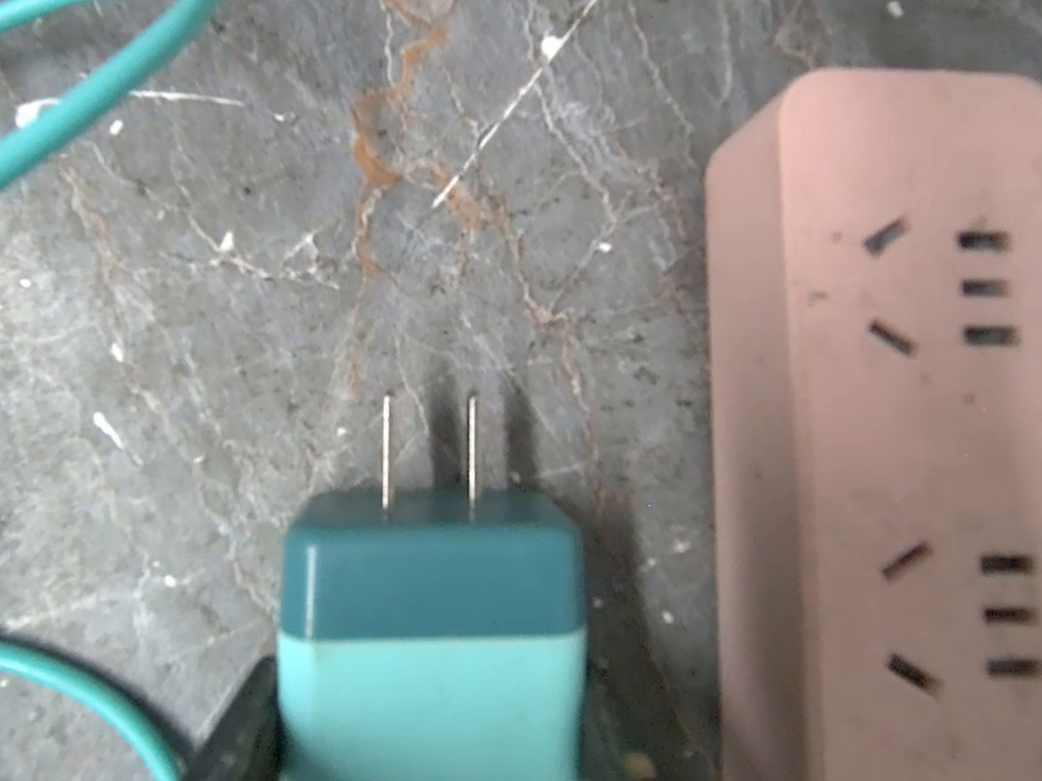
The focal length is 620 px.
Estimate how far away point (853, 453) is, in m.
0.085
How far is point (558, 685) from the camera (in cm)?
7.4
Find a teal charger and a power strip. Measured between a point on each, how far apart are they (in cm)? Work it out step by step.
Teal charger: pixel (433, 587), depth ≈ 7.4 cm
Power strip: pixel (916, 664), depth ≈ 8.3 cm
Gap across the image ≈ 6.6 cm
Depth gap = 8.3 − 7.4 = 0.9 cm
Total distance = √(gap across the image² + depth gap²) = √(6.6² + 0.9²) = 6.7 cm
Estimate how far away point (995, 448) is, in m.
0.087
